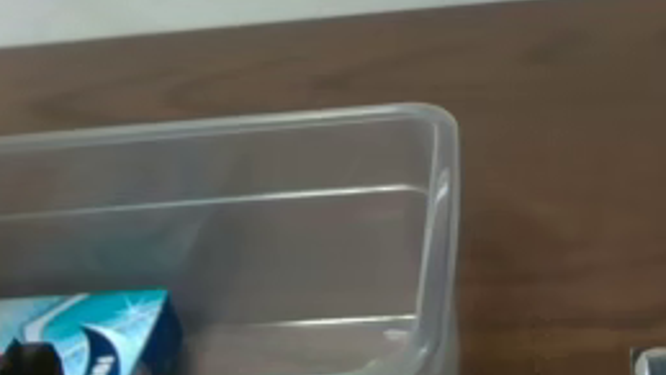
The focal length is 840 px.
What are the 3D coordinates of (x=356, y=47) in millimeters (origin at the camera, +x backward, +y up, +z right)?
(-578, 97, 18)

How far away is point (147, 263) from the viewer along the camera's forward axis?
0.355 meters

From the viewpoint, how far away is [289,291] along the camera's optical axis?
1.164ft

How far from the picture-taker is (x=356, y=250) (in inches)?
13.18

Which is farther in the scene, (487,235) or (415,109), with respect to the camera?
(487,235)

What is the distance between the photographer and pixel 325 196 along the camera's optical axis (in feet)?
1.054

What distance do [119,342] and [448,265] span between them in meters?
0.145

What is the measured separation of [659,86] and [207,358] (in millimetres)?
288

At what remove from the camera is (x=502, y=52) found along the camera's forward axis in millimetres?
530

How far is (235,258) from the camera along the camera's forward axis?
348mm

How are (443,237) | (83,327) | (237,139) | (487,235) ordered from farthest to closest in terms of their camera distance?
(487,235) → (83,327) → (237,139) → (443,237)

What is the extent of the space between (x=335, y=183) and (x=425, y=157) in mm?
37

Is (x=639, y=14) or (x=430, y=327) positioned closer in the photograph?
(x=430, y=327)

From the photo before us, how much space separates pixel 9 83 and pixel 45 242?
1.033 feet

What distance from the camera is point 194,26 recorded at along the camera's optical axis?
64.0 cm

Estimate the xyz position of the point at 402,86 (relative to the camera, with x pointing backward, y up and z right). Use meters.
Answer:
(-0.520, 0.064, 0.045)

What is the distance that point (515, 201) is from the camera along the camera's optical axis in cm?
40.4

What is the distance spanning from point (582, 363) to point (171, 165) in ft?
0.564

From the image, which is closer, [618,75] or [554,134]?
[554,134]

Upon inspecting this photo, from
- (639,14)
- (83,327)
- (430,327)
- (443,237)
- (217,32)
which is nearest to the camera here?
(430,327)

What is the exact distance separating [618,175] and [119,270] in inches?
9.16

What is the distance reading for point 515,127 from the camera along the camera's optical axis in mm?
455

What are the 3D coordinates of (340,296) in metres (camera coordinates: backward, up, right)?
(-0.351, -0.044, 0.005)
